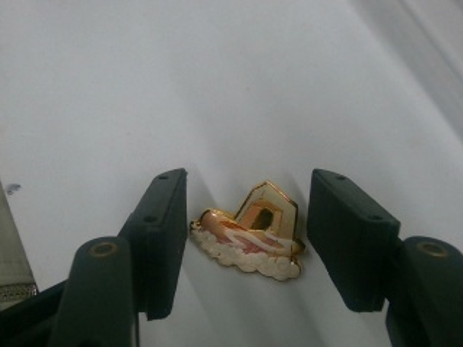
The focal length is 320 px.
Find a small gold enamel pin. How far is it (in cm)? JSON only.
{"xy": [248, 239], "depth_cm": 10.4}
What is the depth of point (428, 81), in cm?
12.2
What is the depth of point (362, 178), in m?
0.113
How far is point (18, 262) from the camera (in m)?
0.127
